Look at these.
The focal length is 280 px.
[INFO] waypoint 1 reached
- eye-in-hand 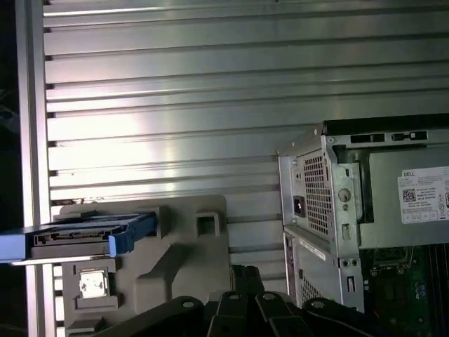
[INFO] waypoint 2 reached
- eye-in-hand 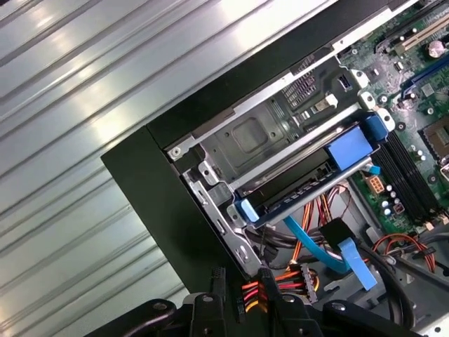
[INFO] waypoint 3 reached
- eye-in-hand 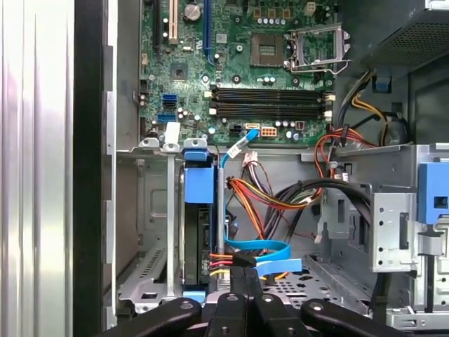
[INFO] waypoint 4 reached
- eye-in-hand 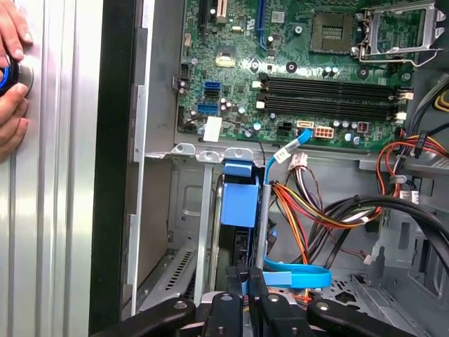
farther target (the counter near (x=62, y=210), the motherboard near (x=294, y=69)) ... the counter
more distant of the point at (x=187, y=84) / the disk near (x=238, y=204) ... the point at (x=187, y=84)
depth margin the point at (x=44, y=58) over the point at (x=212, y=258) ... 15.6 centimeters
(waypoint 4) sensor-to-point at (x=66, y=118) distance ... 34.2 centimeters
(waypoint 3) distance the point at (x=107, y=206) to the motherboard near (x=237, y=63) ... 24.5 centimeters
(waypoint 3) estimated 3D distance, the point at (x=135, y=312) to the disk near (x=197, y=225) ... 7.8 centimeters
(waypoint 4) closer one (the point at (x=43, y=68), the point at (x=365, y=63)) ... the point at (x=365, y=63)
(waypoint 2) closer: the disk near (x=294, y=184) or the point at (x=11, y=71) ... the disk near (x=294, y=184)
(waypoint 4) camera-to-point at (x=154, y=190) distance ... 26.4 centimeters
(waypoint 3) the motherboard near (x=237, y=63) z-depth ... 35.0 centimeters
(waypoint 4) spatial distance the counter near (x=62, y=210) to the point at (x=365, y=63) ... 39.7 centimeters
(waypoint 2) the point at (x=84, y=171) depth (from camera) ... 35.1 centimeters
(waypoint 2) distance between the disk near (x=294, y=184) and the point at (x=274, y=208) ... 2.2 centimeters
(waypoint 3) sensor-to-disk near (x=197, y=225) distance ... 21.2 centimeters
